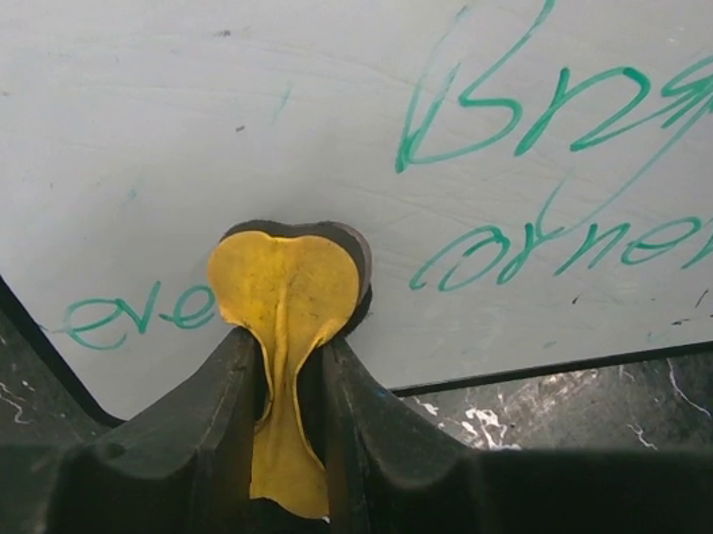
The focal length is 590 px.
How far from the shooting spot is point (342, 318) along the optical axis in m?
0.125

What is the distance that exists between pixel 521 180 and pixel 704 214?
5.5 centimetres

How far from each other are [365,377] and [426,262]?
0.057m

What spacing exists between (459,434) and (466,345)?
0.121 ft

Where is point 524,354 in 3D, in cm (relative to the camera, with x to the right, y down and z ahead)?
(5.5, 2.9, 20.1)

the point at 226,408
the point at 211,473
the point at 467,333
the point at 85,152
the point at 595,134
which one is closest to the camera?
the point at 211,473

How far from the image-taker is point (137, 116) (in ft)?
0.372

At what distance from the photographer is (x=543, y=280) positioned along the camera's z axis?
0.173 meters

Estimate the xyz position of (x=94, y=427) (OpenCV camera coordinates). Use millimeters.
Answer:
(-96, 59, 203)

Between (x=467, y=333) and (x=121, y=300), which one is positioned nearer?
(x=121, y=300)

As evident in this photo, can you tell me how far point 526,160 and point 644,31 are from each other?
0.034 m

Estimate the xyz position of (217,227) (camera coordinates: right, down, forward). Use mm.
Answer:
(-33, -9, 137)

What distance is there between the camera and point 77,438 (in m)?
0.202

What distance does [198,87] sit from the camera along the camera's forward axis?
111mm

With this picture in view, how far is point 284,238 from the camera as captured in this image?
4.87 inches

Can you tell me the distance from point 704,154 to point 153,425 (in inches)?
5.44

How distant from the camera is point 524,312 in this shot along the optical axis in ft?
0.602

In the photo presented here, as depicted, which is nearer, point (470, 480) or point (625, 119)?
point (470, 480)

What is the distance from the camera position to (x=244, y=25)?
105mm

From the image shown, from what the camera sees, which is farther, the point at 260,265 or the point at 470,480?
the point at 260,265

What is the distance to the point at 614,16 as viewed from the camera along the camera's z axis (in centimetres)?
11.7

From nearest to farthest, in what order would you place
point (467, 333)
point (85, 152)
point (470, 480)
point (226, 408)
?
1. point (470, 480)
2. point (226, 408)
3. point (85, 152)
4. point (467, 333)

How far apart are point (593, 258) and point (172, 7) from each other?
0.128 m
